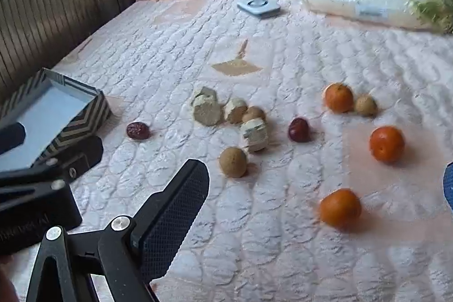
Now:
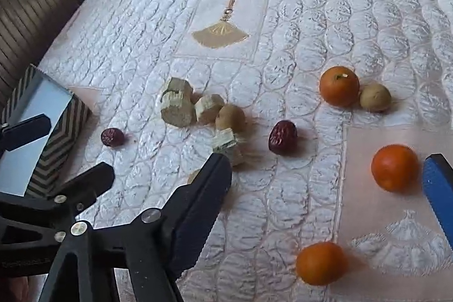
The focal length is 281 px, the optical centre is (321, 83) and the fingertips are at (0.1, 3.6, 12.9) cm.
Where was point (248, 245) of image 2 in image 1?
[273, 205]
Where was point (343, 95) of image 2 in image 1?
[343, 102]
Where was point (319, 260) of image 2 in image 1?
[341, 199]
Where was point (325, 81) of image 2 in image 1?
[330, 91]
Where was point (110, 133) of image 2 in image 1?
[138, 125]
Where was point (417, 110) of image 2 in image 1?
[397, 114]
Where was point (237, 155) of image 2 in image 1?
[263, 139]
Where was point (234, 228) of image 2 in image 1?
[260, 194]
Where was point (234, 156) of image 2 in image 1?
[260, 140]
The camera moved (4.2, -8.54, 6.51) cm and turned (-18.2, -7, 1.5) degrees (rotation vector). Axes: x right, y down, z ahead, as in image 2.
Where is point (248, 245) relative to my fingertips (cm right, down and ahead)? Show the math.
In image 1: (273, 205)
Lens distortion: too large to triangulate
Depth by eye ≈ 17.1 cm
Right of the camera ≈ -5.2 cm
Down from the camera ≈ 11.5 cm
Offset = (right, down, depth) − fingertips = (-5.2, 11.5, 17.1) − (0.1, 3.6, 12.9) = (-5.3, 7.9, 4.2) cm
Between the fingers? no
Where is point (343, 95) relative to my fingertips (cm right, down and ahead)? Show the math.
In image 1: (343, 102)
Lens distortion: small
Without the rotation = (343, 102) rotated by (18.2, 7, -1.5) degrees = (379, 10)
Disparity in y = 10 − 95 = -85 px
Pixels from centre = 10 − 83 = -73 px
Depth = (focal length × move down − pixels from centre × move ahead) ÷ disparity = (281 × (-8.54) − (-73) × 6.51) ÷ (-85) = (-2399.74 − (-475.23)) ÷ (-85) = -1924.51 ÷ (-85) = 22.6 cm
Right of the camera = (x − centre x) × depth ÷ focal length = (343 − 321) × 22.6 ÷ 281 = 1.8 cm
Down from the camera = (y − centre y) × depth ÷ focal length = (95 − 83) × 22.6 ÷ 281 = 1.0 cm
Offset = (right, down, depth) − fingertips = (1.8, 1.0, 22.6) − (0.1, 3.6, 12.9) = (1.7, -2.6, 9.7) cm
Between the fingers? no
